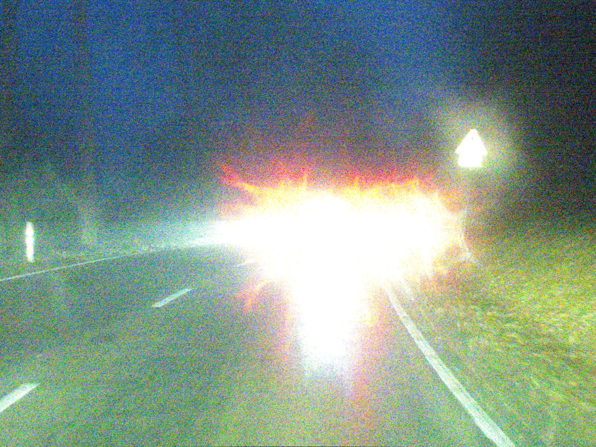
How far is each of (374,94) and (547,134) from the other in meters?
4.76

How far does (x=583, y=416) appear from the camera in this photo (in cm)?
810

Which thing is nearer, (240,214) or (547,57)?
(240,214)

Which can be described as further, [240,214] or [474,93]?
[474,93]

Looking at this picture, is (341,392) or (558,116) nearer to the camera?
(341,392)

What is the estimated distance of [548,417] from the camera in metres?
8.34

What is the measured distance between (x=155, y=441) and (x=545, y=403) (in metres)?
2.93

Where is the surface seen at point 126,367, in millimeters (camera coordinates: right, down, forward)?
(-1556, 1297, 11556)

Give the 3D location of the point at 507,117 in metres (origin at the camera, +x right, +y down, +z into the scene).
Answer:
(5.63, -2.83, 34.33)

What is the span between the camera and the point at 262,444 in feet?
26.6

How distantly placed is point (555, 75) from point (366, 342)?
21.4 metres

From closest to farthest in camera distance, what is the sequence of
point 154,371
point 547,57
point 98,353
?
point 154,371
point 98,353
point 547,57

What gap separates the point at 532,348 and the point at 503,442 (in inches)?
159

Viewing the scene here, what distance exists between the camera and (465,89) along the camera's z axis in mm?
34423

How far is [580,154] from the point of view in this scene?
34037 mm

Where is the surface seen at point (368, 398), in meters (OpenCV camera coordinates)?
(0.56, 1.37, 10.06)

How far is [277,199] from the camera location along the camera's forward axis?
25.8 m

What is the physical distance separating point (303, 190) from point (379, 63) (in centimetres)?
986

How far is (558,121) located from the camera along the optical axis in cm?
3414

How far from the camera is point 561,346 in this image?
1289 cm

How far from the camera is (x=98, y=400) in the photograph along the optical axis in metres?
9.79

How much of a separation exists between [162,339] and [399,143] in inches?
852

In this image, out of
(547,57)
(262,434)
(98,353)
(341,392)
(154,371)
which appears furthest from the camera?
(547,57)
